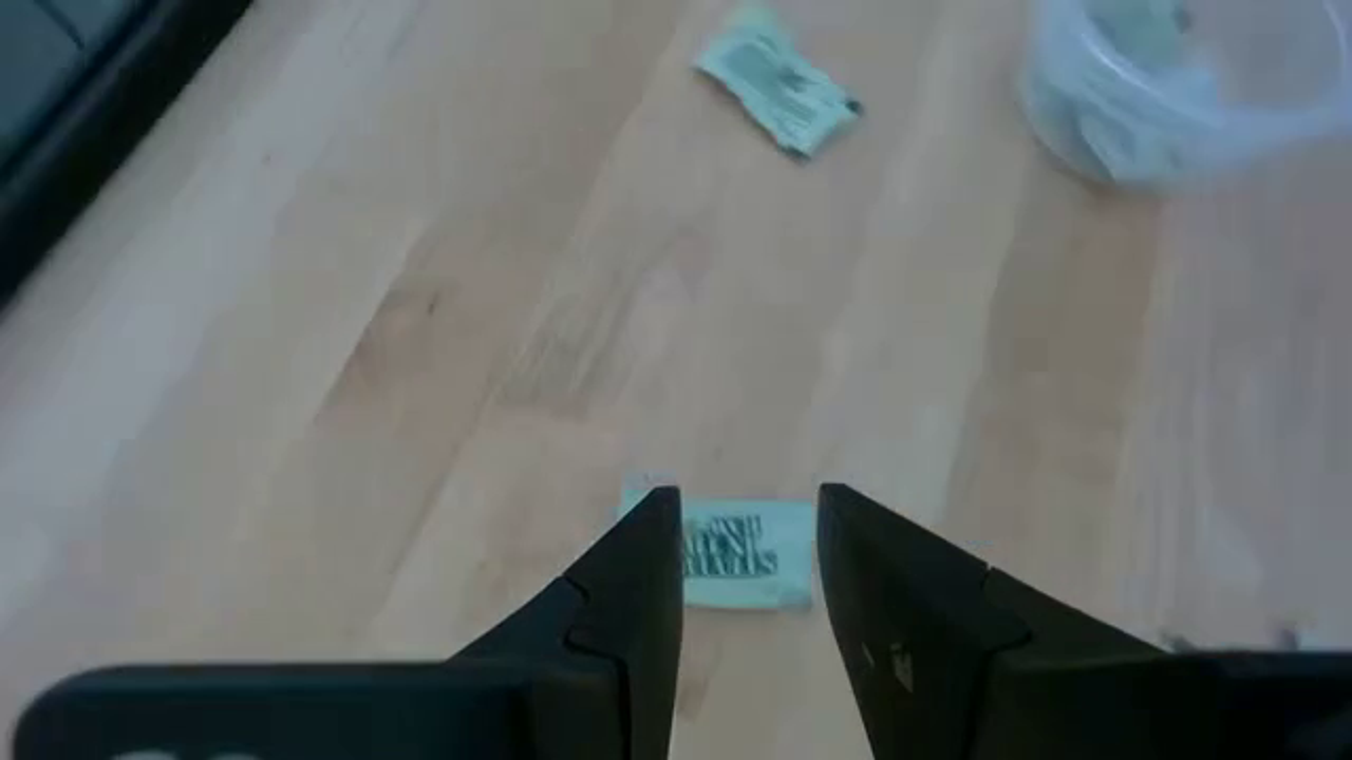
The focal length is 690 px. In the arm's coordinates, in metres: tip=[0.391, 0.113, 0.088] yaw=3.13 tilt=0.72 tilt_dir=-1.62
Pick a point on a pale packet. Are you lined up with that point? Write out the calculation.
Pale packet: pixel (729, 558)
Spot straight below the gripper: (709, 567)
Error right in the image: about 0.005 m
Error up in the image: about 0.002 m
Image right, in the arm's axes = (cos(yaw), sin(yaw)) = (cos(3.13), sin(3.13)) = (-1.000, 0.012)
Image up, in the arm's axes = (-sin(yaw), cos(yaw)) = (-0.012, -1.000)
Move = error right * image right + error up * image up = 0.005 * (-1.000, 0.012) + 0.002 * (-0.012, -1.000) = (-0.005, -0.002) m
Target = tip + move = (0.391, 0.113) + (-0.005, -0.002) = (0.386, 0.111) m
Length of the move = sqrt((-0.005)^2 + (-0.002)^2) = 0.005 m
Lined up (within 0.02 m)? 0.005 < 0.02, so yes
